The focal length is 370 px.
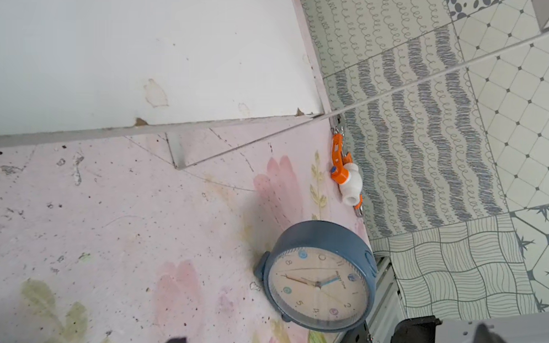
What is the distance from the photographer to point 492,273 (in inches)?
26.94

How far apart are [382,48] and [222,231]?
20.30 inches

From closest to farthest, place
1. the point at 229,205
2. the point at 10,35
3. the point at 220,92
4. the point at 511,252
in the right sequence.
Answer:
1. the point at 10,35
2. the point at 220,92
3. the point at 229,205
4. the point at 511,252

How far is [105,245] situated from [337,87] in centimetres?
60.0

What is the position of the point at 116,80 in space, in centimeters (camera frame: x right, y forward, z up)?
(-5.7, 14.9, 3.3)

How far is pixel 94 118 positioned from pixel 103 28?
35 millimetres

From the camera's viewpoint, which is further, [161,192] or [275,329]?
[275,329]

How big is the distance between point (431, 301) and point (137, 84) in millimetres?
779

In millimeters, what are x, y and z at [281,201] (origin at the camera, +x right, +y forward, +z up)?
(13, 515, -37)

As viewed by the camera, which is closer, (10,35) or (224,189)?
(10,35)

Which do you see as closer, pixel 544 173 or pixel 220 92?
pixel 220 92

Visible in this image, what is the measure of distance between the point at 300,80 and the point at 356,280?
22.1 cm

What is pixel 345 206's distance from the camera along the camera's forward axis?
67.7 cm

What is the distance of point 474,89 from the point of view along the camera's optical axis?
644 mm

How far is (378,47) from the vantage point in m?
0.732

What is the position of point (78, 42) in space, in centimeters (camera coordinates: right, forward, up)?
(-6.7, 14.0, 4.3)

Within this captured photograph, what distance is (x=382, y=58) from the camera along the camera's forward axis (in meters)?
0.732

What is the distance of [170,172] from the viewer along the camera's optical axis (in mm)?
376

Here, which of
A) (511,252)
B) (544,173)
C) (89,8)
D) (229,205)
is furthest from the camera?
(511,252)

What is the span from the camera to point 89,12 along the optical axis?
0.146 meters

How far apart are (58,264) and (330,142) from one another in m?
0.492

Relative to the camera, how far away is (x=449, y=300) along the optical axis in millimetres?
742

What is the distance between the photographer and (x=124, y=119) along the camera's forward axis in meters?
0.148
